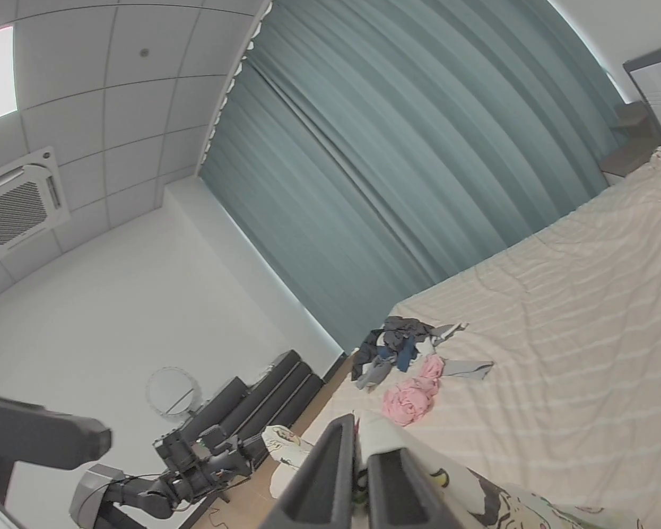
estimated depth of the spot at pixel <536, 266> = 0.988 metres
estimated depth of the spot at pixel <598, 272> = 0.643 metres
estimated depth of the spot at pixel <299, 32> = 1.717 metres
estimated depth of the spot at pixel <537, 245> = 1.115 metres
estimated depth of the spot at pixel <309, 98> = 1.951 metres
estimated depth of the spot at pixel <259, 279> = 3.066 metres
